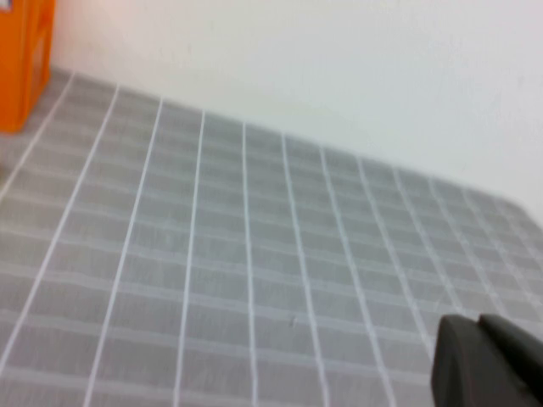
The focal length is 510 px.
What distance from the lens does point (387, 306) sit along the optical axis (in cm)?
43.3

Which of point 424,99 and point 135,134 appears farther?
point 424,99

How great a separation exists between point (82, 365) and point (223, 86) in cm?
39.0

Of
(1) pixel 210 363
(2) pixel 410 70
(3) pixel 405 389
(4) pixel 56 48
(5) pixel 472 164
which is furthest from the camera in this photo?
(5) pixel 472 164

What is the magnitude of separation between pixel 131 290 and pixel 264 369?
0.348 feet

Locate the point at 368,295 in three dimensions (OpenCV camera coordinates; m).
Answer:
(0.084, 0.068, 0.436)

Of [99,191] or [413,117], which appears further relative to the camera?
[413,117]

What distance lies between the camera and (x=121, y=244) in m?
0.389

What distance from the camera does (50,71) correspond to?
559 millimetres

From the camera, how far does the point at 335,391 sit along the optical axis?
1.134 ft

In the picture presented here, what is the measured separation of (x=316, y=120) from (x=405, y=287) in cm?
25.6

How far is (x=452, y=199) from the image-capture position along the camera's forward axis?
63.8 centimetres

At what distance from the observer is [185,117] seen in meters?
0.577

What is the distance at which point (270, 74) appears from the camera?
1.963 ft

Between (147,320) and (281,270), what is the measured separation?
126 millimetres

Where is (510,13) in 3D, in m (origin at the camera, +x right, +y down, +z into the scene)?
(0.265, -0.222, 0.571)

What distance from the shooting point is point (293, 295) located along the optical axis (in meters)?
0.406

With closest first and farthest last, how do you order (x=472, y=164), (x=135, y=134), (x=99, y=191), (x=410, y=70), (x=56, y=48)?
(x=99, y=191), (x=135, y=134), (x=56, y=48), (x=410, y=70), (x=472, y=164)

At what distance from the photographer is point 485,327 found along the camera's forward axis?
107mm

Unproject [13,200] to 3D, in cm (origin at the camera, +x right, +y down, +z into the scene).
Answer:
(-19.2, -1.1, 38.9)

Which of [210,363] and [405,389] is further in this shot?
[405,389]

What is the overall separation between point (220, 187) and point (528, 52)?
396 millimetres

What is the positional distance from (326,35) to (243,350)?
380mm
